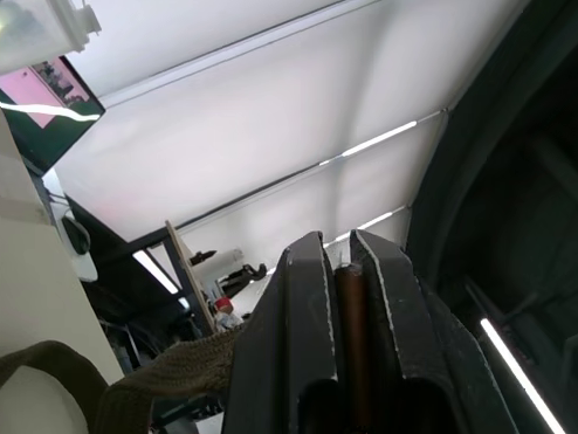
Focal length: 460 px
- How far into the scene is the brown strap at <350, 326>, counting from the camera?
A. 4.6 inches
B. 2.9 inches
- B
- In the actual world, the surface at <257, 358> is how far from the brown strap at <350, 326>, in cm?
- 1.7 centimeters
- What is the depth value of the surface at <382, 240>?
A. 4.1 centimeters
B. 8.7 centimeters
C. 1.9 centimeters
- B
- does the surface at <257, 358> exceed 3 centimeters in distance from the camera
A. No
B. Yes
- B
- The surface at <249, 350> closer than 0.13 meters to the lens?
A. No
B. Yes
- B
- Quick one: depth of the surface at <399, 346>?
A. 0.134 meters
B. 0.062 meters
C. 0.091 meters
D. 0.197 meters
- B
